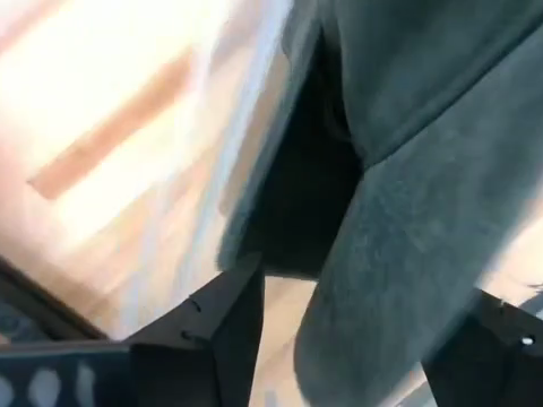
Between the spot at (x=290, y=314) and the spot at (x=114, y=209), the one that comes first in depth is the spot at (x=114, y=209).
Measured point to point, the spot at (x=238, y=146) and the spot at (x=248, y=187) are 2.7cm apart.
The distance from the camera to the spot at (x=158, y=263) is 24.9cm.
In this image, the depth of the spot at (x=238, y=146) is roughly 23.2cm.
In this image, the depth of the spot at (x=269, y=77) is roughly 22.1cm.
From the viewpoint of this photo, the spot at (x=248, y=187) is 24.0cm away.
